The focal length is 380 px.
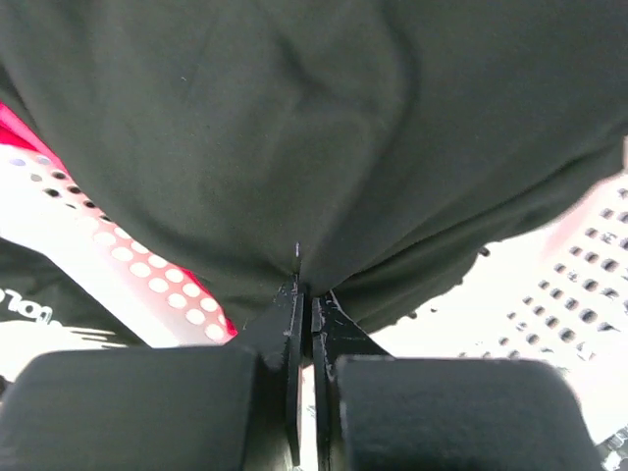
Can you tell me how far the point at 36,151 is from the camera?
0.182 metres

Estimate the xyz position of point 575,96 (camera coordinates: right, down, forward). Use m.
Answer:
(0.080, -0.044, 0.117)

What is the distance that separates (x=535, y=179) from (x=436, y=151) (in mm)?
35

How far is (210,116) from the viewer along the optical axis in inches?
5.29

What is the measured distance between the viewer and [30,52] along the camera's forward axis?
0.155m

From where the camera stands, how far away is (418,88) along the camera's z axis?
12.0 cm

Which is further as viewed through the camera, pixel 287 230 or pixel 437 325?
pixel 437 325

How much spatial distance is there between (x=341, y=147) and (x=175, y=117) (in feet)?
0.208

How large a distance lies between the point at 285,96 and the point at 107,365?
0.111m

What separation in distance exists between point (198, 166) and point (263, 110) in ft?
0.100

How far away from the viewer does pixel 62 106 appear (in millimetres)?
156

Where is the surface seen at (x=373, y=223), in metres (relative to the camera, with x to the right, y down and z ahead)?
(0.019, -0.005, 0.128)

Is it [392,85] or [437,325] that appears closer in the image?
[392,85]

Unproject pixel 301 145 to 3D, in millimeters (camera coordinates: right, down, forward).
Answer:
(-5, -31, 127)

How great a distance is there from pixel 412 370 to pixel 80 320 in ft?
0.742

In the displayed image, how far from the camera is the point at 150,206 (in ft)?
0.473

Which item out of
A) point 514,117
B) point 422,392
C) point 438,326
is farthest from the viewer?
point 438,326

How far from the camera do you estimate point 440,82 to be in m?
0.120

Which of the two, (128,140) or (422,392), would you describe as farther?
(128,140)

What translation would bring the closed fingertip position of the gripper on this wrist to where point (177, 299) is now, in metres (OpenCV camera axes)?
(-0.061, 0.008, 0.024)

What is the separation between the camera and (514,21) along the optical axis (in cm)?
11.7

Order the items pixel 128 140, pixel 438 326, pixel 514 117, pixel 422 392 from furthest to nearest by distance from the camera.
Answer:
pixel 438 326 → pixel 128 140 → pixel 514 117 → pixel 422 392

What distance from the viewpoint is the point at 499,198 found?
129 millimetres

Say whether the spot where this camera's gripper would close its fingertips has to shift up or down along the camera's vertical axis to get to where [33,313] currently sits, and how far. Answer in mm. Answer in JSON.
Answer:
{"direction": "down", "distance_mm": 24}

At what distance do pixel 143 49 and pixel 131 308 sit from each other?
105 millimetres

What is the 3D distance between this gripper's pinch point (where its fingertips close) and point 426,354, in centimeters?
10.4

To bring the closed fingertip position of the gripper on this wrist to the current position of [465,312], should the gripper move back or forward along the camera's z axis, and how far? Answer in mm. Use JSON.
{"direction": "forward", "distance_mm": 60}
